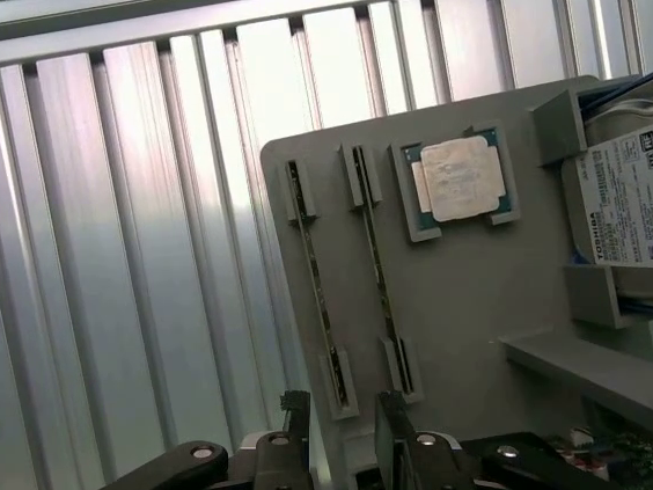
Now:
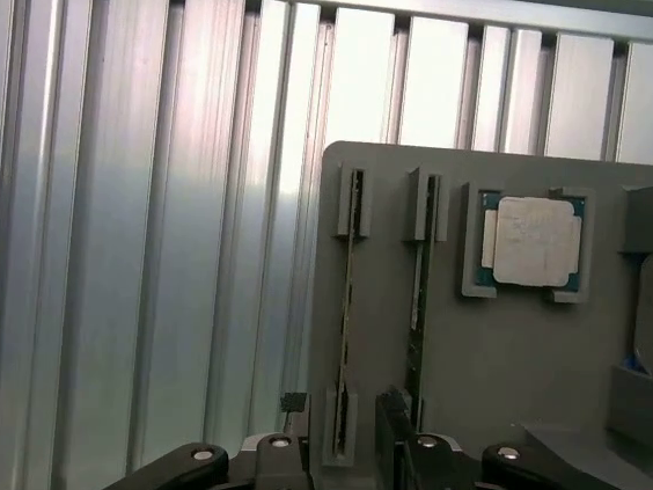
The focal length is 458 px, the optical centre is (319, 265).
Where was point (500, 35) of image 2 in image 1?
[384, 8]
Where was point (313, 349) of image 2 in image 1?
[299, 325]
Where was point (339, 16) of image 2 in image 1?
[240, 34]
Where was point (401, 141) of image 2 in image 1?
[323, 126]
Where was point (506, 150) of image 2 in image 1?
[417, 106]
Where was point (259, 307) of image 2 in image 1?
[244, 303]
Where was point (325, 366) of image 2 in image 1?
[314, 337]
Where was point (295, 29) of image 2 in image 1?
[205, 55]
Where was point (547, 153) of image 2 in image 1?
[453, 98]
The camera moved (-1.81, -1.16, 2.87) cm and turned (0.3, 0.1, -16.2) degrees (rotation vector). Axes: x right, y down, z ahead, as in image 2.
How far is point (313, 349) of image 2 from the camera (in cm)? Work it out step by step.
Match in image 1: (299, 325)
Lens distortion: small
Corrected for the turn = (299, 325) rotated by (-0.3, -0.1, 16.2) degrees = (282, 319)
Parallax in x = 282 - 313 = -31 px
Pixels from centre = 282 - 319 = -37 px
Depth = (focal length · move right - pixels from centre · move ahead) / parallax = (458 · (-1.81) - (-37) · 2.87) / (-31) = (-828.98 - (-106.19)) / (-31) = -722.79 / (-31) = 23.3 cm
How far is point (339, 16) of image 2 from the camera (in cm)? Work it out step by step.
Match in image 1: (240, 34)
Lens distortion: small
Corrected for the turn = (240, 34) rotated by (-0.3, -0.1, 16.2) degrees = (306, 24)
Parallax in x = 306 - 339 = -33 px
Pixels from centre = 306 - 319 = -13 px
Depth = (focal length · move right - pixels from centre · move ahead) / parallax = (458 · (-1.81) - (-13) · 2.87) / (-33) = (-828.98 - (-37.31)) / (-33) = -791.67 / (-33) = 24.0 cm
